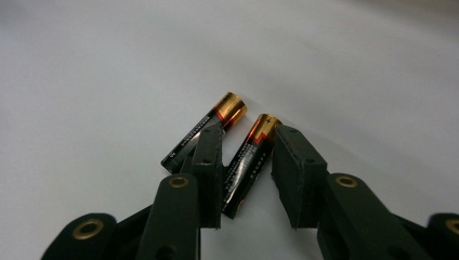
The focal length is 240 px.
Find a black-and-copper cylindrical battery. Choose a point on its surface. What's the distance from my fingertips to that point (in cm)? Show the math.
Where the fingertips would meet: at (247, 143), depth ≈ 11.2 cm
Black-and-copper cylindrical battery: at (256, 148), depth ≈ 10.2 cm
Forward = object depth − fingertip depth = 10.2 − 11.2 = -1.0 cm
Right of the fingertips ≈ 0.3 cm
Down from the fingertips ≈ 0.2 cm
Total distance = √(forward² + right² + down²) = √((-1.0)² + 0.3² + 0.2²) = 1.1 cm
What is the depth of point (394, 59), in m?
0.13
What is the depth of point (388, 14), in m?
0.14
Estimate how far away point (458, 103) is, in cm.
11.4
